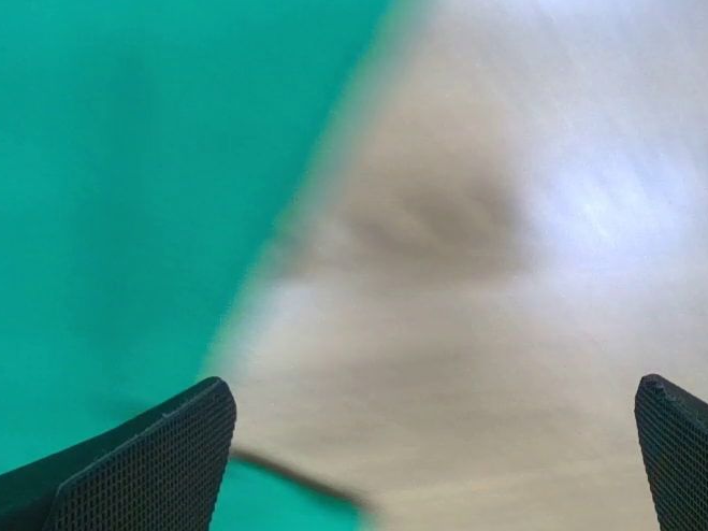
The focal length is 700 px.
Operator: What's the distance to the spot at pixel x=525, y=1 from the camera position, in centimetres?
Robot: roughly 18.7 cm
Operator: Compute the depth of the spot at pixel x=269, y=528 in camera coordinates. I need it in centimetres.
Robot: roughly 24.7 cm
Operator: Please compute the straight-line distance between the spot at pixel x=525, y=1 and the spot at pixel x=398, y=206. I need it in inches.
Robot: roughly 2.6 in
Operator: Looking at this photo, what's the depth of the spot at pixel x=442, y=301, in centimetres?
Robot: roughly 21.6 cm
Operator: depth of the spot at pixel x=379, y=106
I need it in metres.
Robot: roughly 0.198 m
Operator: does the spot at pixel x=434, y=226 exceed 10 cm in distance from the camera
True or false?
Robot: true
